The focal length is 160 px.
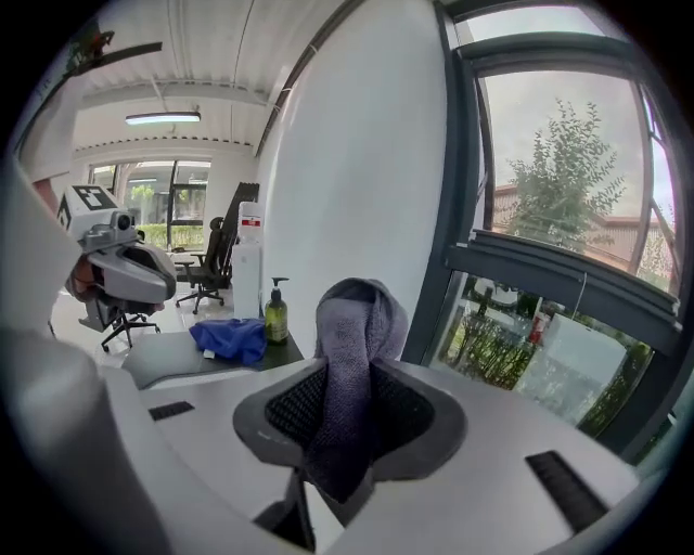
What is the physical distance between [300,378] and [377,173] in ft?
1.24

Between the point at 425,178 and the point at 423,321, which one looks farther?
the point at 423,321

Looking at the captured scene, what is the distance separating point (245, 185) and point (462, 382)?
9.739 ft

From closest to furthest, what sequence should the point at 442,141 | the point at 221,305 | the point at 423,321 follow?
the point at 442,141 < the point at 423,321 < the point at 221,305

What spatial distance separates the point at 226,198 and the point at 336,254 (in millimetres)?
3788

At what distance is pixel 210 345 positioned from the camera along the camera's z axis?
12.11 inches

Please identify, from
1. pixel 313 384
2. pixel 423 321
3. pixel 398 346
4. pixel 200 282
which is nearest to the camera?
pixel 313 384

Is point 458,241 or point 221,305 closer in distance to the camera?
point 458,241

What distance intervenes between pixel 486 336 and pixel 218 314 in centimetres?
253.1

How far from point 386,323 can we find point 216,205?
4136 mm

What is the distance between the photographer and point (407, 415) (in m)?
0.07

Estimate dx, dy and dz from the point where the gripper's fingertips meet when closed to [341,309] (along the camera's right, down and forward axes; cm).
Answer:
(0.0, -3.2, 1.0)

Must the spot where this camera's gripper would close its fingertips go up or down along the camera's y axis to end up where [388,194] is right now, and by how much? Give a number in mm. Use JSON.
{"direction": "up", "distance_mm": 231}

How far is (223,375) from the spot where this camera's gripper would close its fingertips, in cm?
35.9

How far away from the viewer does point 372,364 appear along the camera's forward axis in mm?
96

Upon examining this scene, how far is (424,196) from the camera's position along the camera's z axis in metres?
0.35

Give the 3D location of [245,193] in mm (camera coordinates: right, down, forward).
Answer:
(-1578, -1305, 2050)

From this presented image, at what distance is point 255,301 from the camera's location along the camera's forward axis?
5.686ft

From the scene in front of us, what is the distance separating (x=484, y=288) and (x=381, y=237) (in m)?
0.43

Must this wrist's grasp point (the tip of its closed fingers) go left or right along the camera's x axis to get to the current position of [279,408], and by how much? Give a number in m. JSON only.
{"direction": "left", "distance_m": 0.024}

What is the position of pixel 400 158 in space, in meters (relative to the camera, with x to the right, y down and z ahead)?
(0.106, -0.255, 0.290)

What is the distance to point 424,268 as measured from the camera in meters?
0.43

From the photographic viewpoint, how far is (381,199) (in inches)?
12.71

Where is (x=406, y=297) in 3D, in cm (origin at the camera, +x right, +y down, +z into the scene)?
(15.0, 4.7, 42.6)

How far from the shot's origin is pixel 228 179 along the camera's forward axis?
2.62 metres

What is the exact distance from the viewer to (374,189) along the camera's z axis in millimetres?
327
